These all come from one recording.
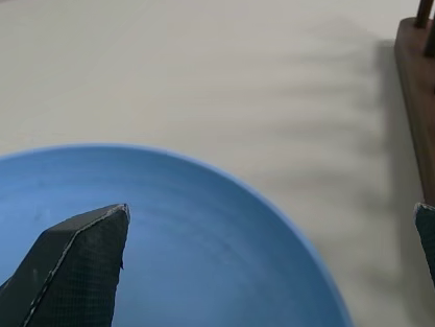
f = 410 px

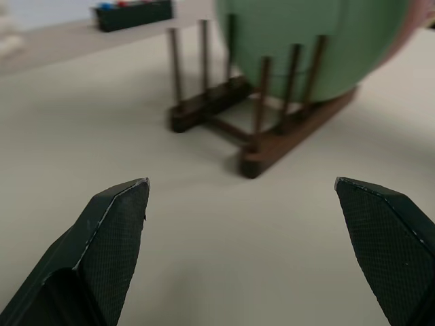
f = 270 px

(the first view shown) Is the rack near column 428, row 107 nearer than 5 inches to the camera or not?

no

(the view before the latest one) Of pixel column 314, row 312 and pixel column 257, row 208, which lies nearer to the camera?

pixel column 314, row 312

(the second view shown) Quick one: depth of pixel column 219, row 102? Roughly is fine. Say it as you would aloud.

twelve inches

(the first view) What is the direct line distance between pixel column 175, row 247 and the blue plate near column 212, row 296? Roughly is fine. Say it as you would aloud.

one inch

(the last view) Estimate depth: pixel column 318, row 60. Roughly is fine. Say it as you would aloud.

nine inches

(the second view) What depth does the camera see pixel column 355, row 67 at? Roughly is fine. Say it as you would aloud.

nine inches

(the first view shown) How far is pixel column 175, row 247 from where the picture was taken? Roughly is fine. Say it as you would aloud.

six inches

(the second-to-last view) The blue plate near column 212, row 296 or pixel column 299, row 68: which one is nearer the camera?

the blue plate near column 212, row 296

